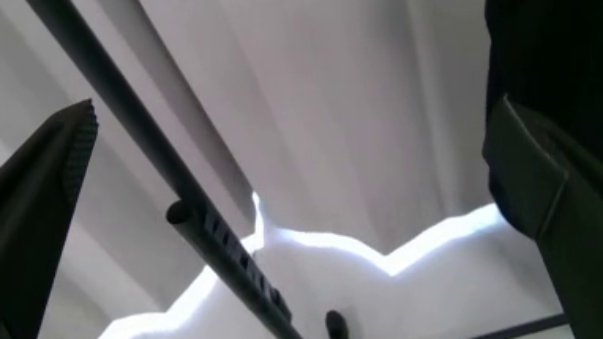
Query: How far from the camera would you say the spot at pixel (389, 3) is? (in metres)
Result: 0.820 metres
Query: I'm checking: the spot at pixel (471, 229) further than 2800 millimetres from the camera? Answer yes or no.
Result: no
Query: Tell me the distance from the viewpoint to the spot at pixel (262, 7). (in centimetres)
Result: 80.0 centimetres
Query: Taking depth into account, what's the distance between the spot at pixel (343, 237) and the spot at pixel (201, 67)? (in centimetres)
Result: 52.8 centimetres
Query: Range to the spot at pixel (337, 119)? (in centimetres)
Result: 101.6 centimetres
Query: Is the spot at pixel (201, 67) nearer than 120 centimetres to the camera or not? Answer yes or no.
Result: yes
